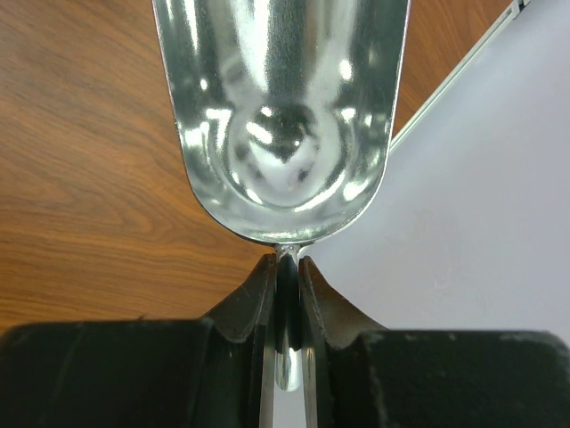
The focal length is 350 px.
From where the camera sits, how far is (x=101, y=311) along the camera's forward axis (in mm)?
392

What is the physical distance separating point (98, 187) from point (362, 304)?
13.45 inches

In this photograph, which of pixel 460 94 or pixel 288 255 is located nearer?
pixel 288 255

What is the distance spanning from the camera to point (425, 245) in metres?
0.445

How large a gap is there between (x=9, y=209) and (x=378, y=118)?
0.317 m

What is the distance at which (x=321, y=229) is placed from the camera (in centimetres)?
11.2

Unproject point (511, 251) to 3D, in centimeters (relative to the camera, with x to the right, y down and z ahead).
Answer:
(24.1, 3.5, 38.1)

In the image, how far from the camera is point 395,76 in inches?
3.61

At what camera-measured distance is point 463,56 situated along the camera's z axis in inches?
16.68

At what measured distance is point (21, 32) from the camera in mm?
225

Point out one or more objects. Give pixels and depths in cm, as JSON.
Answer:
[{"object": "empty metal scoop", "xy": [285, 116], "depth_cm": 9.3}]

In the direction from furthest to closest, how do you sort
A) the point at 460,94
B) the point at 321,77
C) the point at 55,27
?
the point at 460,94, the point at 55,27, the point at 321,77

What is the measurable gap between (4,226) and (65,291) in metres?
0.093

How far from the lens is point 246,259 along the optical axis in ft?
1.486

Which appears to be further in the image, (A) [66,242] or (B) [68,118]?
(A) [66,242]

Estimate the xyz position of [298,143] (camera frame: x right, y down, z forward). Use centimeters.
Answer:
(0.2, -2.1, 9.7)

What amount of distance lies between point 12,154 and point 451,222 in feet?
1.470

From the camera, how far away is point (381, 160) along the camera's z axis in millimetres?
103
